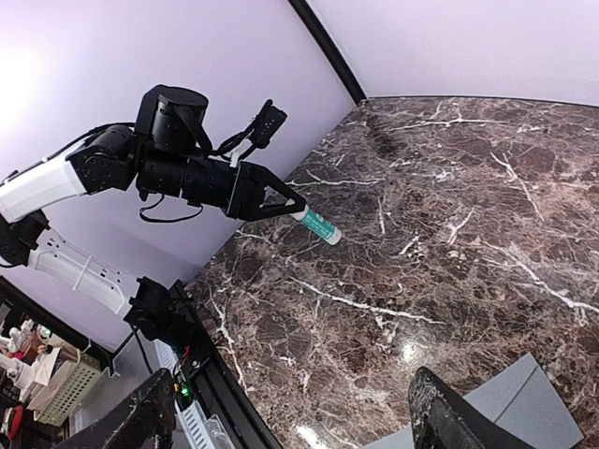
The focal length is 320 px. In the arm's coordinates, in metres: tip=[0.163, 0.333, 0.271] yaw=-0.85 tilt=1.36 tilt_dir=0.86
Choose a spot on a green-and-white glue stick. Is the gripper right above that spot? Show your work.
Green-and-white glue stick: pixel (306, 217)
Going straight down, the gripper lands: below the picture
Offset right in the picture ≈ -0.072 m
Offset up in the picture ≈ 0.295 m
Picture right, in the arm's axes = (cos(yaw), sin(yaw)) = (cos(-0.85), sin(-0.85)) = (0.660, -0.751)
Picture up, in the arm's axes = (-sin(yaw), cos(yaw)) = (0.751, 0.660)
Move = offset right · picture right + offset up · picture up = -0.072 · (0.660, -0.751) + 0.295 · (0.751, 0.660) = (0.174, 0.249) m
Goal = tip + move = (0.163, 0.333) + (0.174, 0.249) = (0.337, 0.582) m
Distance to move = √(0.174² + 0.249²) = 0.304 m
Lined up (within 0.02 m)? 0.304 ≥ 0.02, so no
